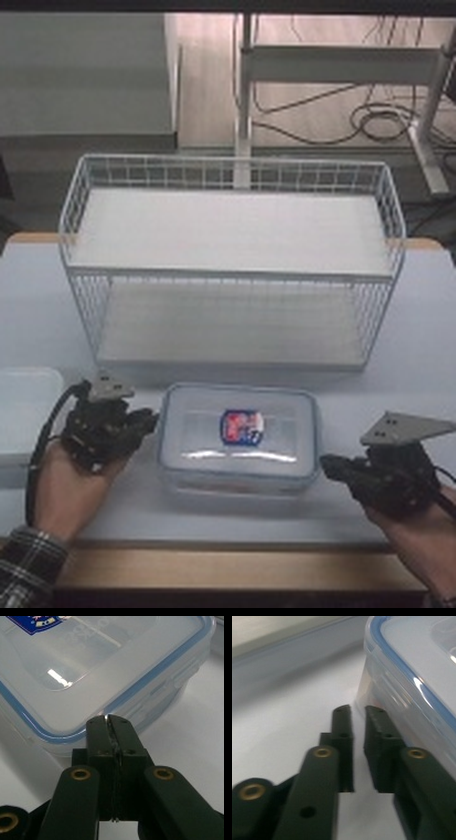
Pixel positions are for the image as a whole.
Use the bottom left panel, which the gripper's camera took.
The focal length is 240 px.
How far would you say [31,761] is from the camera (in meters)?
0.176

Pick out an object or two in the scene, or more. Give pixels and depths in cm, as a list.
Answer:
- lid (73, 660): 13.8 cm

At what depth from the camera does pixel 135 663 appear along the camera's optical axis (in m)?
0.136

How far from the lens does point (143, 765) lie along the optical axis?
8.1cm

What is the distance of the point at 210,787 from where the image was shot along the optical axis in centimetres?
16.2

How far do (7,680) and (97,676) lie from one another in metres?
0.053

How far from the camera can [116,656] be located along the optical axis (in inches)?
5.43

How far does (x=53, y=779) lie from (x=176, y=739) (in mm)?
94

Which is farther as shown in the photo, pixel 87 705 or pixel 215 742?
pixel 215 742

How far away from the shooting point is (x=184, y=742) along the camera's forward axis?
17.8 centimetres

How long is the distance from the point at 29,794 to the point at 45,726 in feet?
0.253

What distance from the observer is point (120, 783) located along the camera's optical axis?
0.080 m

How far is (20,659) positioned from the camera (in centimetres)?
13.9

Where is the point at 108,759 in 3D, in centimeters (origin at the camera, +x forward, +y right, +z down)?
(8.0, -0.1, 1.0)

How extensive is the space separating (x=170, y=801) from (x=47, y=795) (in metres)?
0.120

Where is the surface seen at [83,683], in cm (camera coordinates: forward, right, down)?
(13.1, -1.6, -2.4)

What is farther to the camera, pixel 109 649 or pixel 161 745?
pixel 161 745

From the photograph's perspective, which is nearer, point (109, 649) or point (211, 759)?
point (109, 649)
